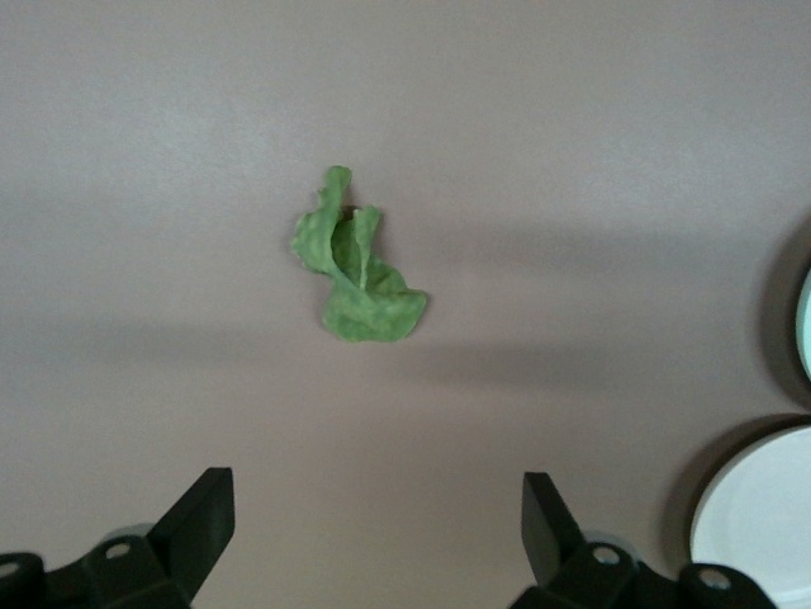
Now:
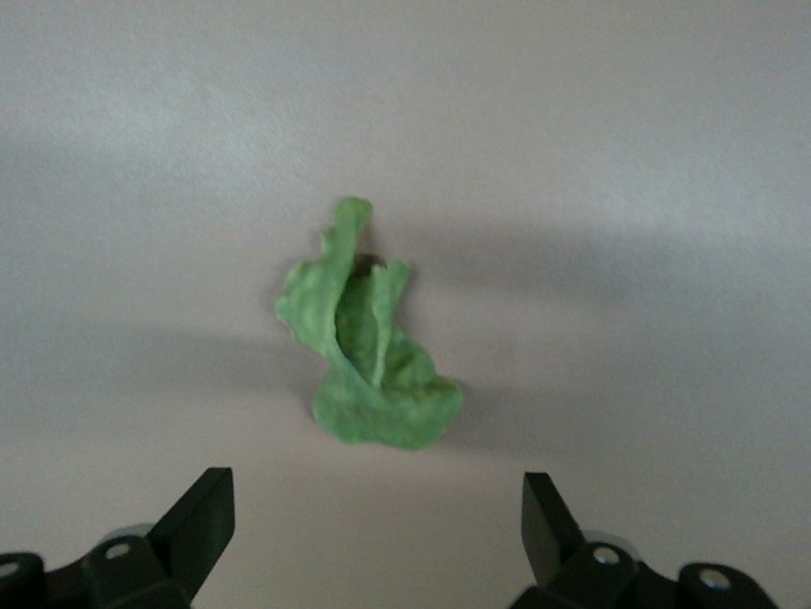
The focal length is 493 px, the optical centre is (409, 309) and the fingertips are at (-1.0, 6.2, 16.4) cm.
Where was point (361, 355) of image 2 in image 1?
[351, 270]
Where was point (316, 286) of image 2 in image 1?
[316, 226]
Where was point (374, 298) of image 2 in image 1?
[356, 231]
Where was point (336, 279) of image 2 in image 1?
[330, 220]
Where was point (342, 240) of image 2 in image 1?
[332, 194]
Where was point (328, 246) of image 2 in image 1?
[323, 200]
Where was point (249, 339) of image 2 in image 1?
[273, 273]
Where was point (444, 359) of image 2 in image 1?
[411, 276]
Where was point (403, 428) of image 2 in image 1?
[384, 319]
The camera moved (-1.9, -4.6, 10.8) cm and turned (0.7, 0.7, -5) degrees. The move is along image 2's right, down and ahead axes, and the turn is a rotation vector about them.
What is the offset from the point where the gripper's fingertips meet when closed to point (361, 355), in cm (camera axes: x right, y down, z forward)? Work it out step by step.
Match in image 1: (351, 270)
Lens distortion: small
Without the rotation = (351, 270) rotated by (-0.7, -0.7, 5) degrees = (348, 271)
Parallax in y = 271 - 355 = -84 px
Pixels from centre = 271 - 309 = -38 px
Depth = (focal length * move down - pixels from centre * move ahead) / parallax = (493 * (-4.6) - (-38) * 10.8) / (-84) = (-2267.8 - (-410.4)) / (-84) = -1857.4 / (-84) = 22.1 cm
Right of the camera = (x - centre x) * depth / focal length = (361 - 409) * 22.1 / 493 = -2.2 cm
Down from the camera = (y - centre y) * depth / focal length = (355 - 309) * 22.1 / 493 = 2.1 cm
From the fingertips = (right, down, depth) - fingertips = (-2.2, 2.1, 22.1) - (-1.0, 6.2, 16.4) = (-1.2, -4.1, 5.7) cm
Between the fingers? no
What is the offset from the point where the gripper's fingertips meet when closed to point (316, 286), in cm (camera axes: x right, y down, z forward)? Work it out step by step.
Match in image 1: (316, 226)
Lens distortion: small
Without the rotation = (316, 226) rotated by (-0.7, -0.7, 5) degrees = (317, 224)
Parallax in y = 224 - 286 = -62 px
Pixels from centre = 224 - 309 = -85 px
Depth = (focal length * move down - pixels from centre * move ahead) / parallax = (493 * (-4.6) - (-85) * 10.8) / (-62) = (-2267.8 - (-918)) / (-62) = -1349.8 / (-62) = 21.8 cm
Right of the camera = (x - centre x) * depth / focal length = (316 - 409) * 21.8 / 493 = -4.1 cm
Down from the camera = (y - centre y) * depth / focal length = (286 - 309) * 21.8 / 493 = -1.0 cm
From the fingertips = (right, down, depth) - fingertips = (-4.1, -1.0, 21.8) - (-1.0, 6.2, 16.4) = (-3.1, -7.2, 5.4) cm
Between the fingers? no
